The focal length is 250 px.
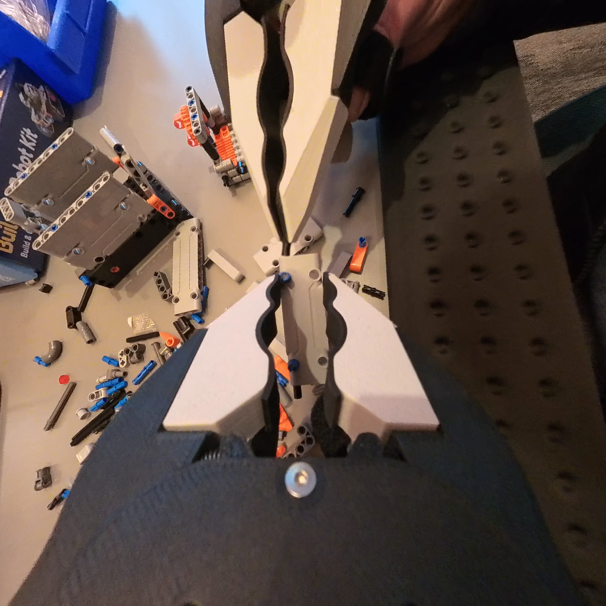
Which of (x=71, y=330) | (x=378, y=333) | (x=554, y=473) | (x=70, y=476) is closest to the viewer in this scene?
(x=378, y=333)

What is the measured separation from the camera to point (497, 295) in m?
0.148

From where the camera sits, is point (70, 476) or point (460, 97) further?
point (70, 476)

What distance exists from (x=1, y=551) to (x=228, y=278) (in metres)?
0.288

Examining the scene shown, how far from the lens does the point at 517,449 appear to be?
0.129 m

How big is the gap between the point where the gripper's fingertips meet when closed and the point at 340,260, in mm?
49

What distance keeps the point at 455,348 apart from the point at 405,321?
0.031 meters

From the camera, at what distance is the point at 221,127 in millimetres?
246

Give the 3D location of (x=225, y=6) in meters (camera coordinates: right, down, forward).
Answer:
(-0.036, -0.139, 0.119)

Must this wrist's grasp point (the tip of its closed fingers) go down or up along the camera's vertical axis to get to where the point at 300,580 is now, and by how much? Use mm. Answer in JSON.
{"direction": "down", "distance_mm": 57}

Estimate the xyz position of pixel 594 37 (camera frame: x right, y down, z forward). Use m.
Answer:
(1.037, -0.947, 0.906)

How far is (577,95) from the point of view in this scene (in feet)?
2.877

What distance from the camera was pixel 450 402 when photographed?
0.221 feet

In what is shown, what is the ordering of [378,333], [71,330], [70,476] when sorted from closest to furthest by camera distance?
[378,333]
[70,476]
[71,330]

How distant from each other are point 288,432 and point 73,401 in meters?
0.198

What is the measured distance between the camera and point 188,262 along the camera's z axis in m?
0.216

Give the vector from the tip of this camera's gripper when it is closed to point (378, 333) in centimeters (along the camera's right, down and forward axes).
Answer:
(2.7, 2.6, -6.1)

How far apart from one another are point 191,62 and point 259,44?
0.856 feet

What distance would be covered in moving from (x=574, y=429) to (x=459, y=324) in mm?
70

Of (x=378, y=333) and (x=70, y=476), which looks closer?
(x=378, y=333)

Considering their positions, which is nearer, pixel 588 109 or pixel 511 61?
pixel 511 61

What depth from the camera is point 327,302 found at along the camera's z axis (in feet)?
0.400

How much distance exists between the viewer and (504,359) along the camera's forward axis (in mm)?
140

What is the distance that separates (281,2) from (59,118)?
0.343 metres

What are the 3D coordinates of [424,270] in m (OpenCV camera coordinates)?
(0.077, -0.021, 0.160)

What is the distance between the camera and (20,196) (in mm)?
197

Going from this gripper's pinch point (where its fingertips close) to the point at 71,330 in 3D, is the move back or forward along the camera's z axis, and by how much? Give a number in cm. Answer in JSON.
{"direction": "forward", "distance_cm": 9.1}
